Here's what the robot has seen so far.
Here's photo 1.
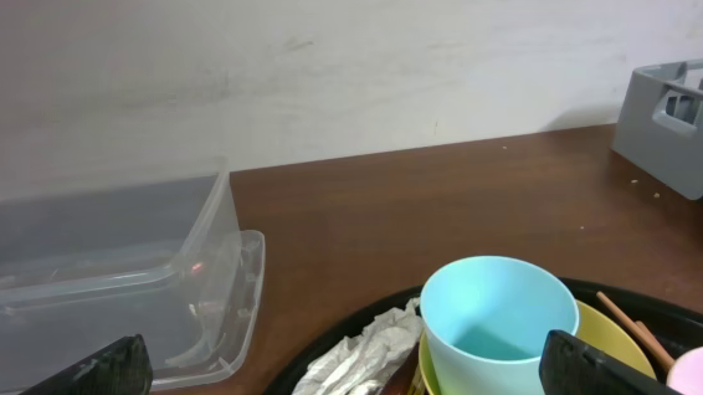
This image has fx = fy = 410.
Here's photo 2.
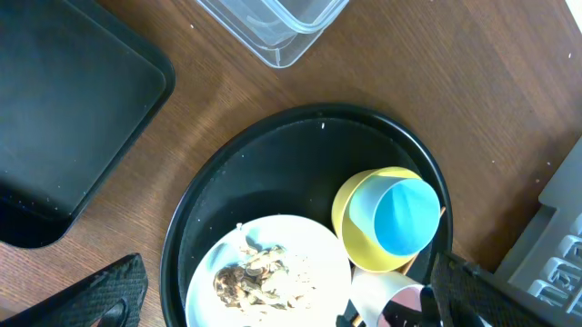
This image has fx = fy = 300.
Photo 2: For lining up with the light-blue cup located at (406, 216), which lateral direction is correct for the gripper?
right
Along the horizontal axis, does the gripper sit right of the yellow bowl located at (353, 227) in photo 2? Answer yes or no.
No.
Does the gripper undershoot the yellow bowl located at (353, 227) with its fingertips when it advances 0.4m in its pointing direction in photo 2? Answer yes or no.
No.
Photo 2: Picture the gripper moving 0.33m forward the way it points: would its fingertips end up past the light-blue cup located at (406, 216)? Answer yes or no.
Yes.
